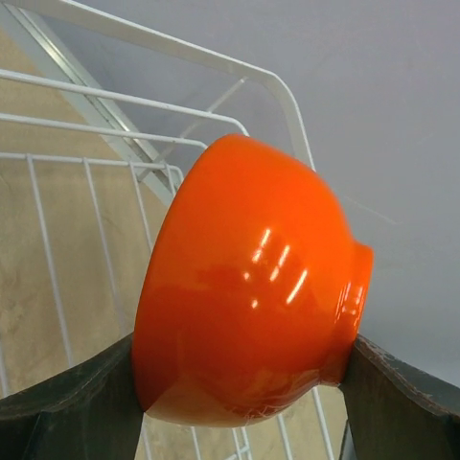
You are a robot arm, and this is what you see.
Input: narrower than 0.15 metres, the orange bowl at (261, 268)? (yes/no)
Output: Yes.
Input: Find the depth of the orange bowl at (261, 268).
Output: 4.4 inches.
